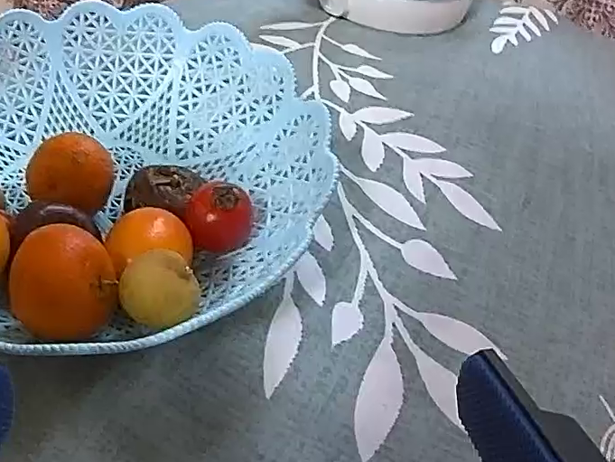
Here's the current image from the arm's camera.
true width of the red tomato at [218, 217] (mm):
27
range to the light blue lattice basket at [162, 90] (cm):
30.0
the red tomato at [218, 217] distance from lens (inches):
8.5
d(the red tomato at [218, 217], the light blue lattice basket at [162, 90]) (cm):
11.2
